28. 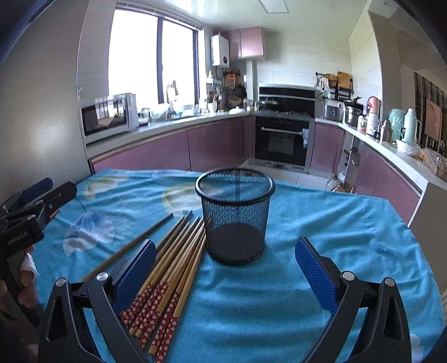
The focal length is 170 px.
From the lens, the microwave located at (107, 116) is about 74.2 centimetres away.
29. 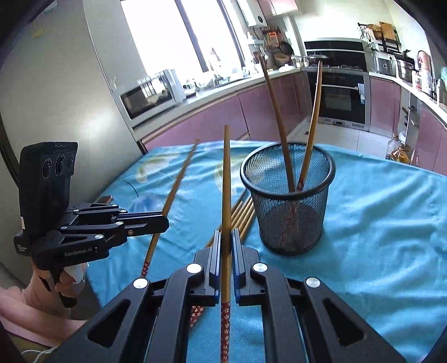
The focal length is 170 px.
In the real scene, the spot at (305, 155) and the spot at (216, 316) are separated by 19.2 centimetres, point to point.
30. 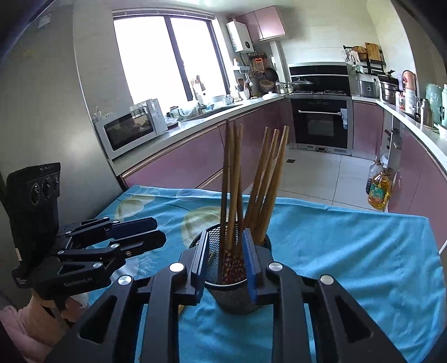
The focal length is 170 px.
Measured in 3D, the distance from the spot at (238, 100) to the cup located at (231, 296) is 238.2 centimetres.
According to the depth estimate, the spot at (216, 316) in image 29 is 14.8 centimetres from the camera.
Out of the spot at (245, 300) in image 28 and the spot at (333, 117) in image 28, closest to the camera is the spot at (245, 300) in image 28.
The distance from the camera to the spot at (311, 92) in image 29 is 174.7 centimetres.
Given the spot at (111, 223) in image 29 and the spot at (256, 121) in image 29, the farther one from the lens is the spot at (256, 121) in image 29.
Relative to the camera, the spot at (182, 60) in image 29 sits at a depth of 129.9 centimetres.
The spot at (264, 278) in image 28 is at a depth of 18.2 centimetres.
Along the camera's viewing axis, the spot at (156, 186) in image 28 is 40.3 centimetres out.
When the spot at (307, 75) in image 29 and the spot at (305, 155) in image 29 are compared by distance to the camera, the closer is the spot at (305, 155) in image 29.
